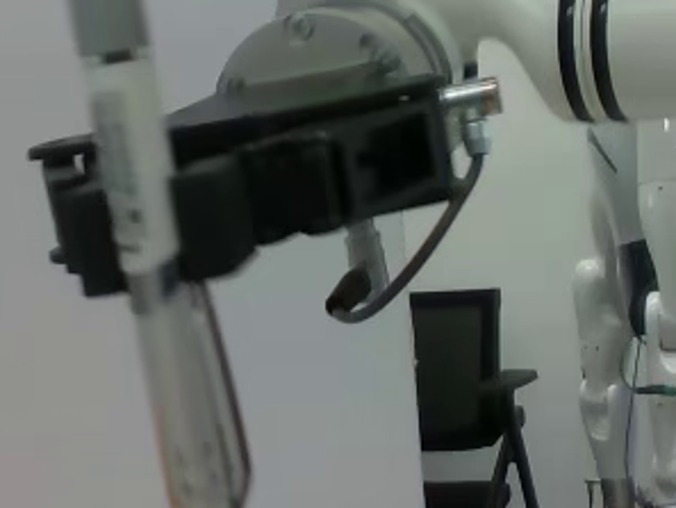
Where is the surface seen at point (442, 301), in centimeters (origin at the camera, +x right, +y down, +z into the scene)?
(20.7, 9.4, 275.7)

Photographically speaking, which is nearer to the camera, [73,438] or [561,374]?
[73,438]

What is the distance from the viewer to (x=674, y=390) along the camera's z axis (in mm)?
1866

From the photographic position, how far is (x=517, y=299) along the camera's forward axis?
9.047ft

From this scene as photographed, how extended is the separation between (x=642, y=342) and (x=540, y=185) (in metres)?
0.728

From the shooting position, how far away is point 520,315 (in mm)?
2760

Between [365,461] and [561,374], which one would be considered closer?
[365,461]

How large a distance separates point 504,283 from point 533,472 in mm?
376

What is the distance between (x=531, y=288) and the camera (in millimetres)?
2751

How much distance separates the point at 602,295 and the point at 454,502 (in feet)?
1.859

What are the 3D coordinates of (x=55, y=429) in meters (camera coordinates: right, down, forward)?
(-0.175, 0.108, 0.868)

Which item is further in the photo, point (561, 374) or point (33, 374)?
point (561, 374)

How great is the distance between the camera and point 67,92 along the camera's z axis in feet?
2.799

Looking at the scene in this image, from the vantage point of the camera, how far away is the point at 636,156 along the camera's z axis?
6.627 ft

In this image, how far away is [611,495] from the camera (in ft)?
8.114

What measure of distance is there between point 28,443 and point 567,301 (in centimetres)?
198.9

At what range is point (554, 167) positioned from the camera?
2.714 metres
